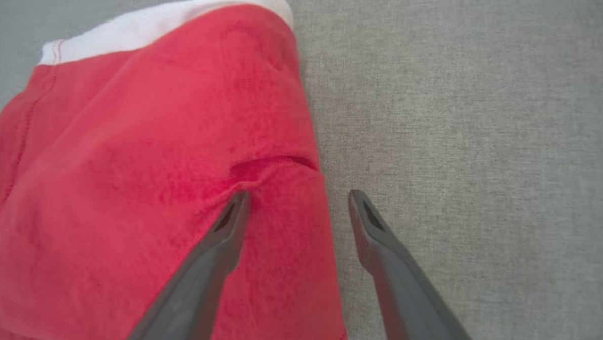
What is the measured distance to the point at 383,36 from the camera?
0.14 metres

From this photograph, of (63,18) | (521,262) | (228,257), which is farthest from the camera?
(63,18)

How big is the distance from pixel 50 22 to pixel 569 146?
39.4cm

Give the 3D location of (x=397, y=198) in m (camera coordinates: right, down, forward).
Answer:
(0.049, 0.014, 0.123)

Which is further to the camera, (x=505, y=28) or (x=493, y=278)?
(x=505, y=28)

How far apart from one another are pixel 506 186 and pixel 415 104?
5.9 centimetres

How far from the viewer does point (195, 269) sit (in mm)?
69

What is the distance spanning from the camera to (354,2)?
0.15 m

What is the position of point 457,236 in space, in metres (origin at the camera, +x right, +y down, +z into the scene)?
(0.075, 0.032, 0.113)

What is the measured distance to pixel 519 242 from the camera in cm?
10.7

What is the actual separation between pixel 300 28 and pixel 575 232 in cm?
17.9

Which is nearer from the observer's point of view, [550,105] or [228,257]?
[228,257]

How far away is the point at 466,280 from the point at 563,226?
50 millimetres

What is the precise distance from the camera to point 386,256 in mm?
73

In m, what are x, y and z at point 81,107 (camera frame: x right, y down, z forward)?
(-0.119, -0.034, 0.136)

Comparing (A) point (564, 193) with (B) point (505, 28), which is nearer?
(A) point (564, 193)

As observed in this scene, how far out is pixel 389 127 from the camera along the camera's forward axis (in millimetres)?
131

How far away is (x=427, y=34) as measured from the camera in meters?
0.14

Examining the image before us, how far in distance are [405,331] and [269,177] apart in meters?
0.07

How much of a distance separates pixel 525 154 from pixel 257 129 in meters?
0.13

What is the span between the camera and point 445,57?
133 mm

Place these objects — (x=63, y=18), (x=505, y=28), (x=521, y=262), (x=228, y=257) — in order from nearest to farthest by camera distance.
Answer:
1. (x=228, y=257)
2. (x=521, y=262)
3. (x=505, y=28)
4. (x=63, y=18)

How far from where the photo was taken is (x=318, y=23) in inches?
6.18
